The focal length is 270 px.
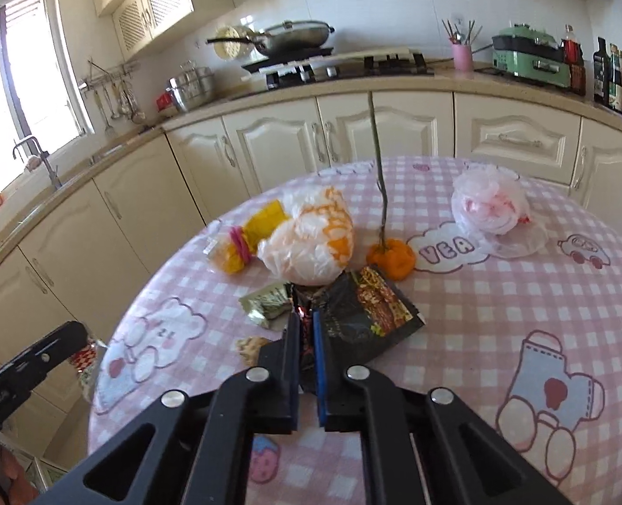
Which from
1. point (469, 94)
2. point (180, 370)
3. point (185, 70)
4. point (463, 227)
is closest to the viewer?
point (180, 370)

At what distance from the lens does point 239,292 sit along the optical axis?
22.2cm

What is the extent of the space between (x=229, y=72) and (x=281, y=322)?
1.630 m

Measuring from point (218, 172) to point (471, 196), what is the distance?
3.644ft

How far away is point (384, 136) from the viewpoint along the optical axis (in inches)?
28.33

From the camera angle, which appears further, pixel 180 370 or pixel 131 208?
pixel 131 208

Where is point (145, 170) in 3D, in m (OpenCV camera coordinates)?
(-0.744, -0.370, 1.024)

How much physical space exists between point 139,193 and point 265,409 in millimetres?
1252

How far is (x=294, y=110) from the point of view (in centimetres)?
77.8

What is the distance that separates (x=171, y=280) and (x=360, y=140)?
0.693 m

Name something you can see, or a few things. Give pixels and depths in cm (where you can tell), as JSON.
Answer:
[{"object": "black snack packet", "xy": [362, 318], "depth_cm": 14.3}, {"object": "long upright stem", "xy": [381, 185]}, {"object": "small green-gold wrapper", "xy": [268, 303], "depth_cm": 19.3}]

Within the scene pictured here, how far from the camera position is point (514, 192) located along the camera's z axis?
181 millimetres

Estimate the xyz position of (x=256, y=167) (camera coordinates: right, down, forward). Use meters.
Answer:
(-0.210, -0.331, 1.007)

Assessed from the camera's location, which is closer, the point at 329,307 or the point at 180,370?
the point at 329,307

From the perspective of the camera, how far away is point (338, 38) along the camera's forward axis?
0.971 metres

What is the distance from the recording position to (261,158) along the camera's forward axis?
965 millimetres

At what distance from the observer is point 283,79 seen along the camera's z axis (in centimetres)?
95.3

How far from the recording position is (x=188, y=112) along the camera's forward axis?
1.179 metres
